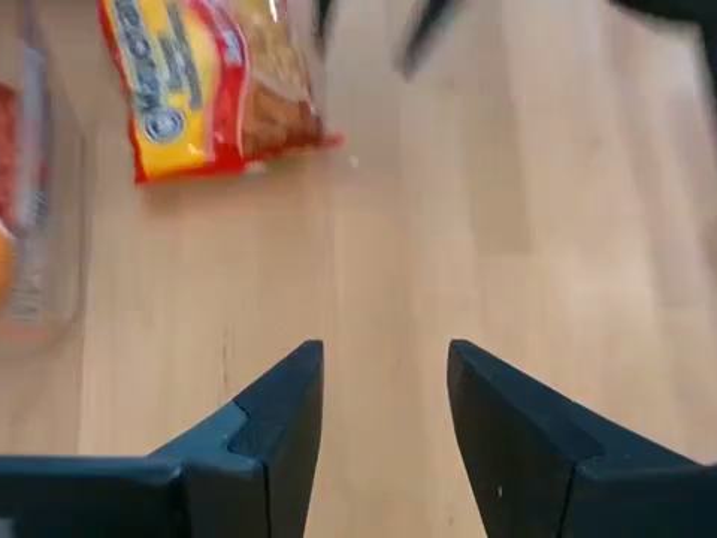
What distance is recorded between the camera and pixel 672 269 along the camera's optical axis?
37.5 cm

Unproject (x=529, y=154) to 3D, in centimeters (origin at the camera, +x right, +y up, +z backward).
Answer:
(12.6, 8.5, -36.4)

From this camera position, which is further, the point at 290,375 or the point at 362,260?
the point at 362,260

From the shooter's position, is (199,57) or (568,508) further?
(199,57)

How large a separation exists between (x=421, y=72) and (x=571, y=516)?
0.34 m

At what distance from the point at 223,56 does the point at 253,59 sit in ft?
0.06

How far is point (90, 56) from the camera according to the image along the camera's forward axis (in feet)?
0.96

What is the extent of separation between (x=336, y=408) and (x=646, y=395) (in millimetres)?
222

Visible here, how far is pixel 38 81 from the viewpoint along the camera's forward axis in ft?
0.91

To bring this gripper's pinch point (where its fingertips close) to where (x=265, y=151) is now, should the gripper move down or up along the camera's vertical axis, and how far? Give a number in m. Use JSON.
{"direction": "up", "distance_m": 0.088}

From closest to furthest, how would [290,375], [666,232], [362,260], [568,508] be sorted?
[568,508], [290,375], [362,260], [666,232]

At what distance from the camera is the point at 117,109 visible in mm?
288

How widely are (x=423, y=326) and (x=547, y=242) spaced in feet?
0.38

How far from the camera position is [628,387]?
1.115 ft

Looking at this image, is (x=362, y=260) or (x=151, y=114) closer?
(x=151, y=114)

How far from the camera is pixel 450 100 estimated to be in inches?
14.02

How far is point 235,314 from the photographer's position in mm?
279

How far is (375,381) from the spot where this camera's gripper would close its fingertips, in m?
0.19

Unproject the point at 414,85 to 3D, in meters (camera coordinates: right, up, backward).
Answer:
(0.040, 0.132, -0.351)

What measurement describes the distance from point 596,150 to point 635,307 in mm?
123

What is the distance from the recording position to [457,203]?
1.106ft

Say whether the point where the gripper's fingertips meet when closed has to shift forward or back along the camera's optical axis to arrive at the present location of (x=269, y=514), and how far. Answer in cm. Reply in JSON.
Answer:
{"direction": "back", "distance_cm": 5.0}

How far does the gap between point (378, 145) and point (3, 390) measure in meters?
0.26

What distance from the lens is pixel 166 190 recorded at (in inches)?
11.22

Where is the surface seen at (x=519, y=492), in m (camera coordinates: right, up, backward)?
(0.024, -0.034, -0.073)

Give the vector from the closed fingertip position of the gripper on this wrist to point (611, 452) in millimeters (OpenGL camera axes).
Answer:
(26, -2, 49)

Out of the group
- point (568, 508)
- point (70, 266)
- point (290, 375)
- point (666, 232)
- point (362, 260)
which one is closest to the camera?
point (568, 508)
